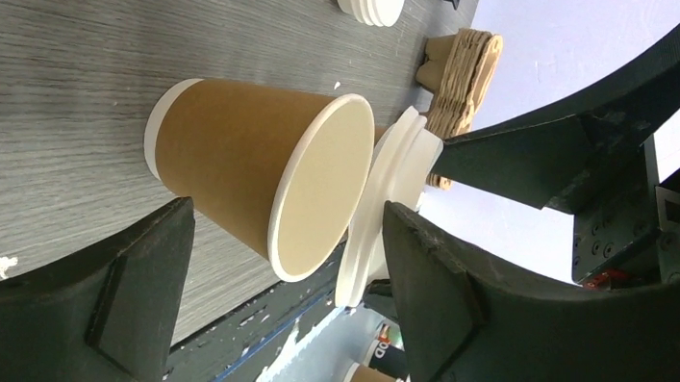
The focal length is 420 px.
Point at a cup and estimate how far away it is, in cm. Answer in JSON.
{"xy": [258, 148], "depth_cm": 16.3}
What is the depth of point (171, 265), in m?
0.12
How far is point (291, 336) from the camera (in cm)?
46.9
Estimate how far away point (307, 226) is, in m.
0.18
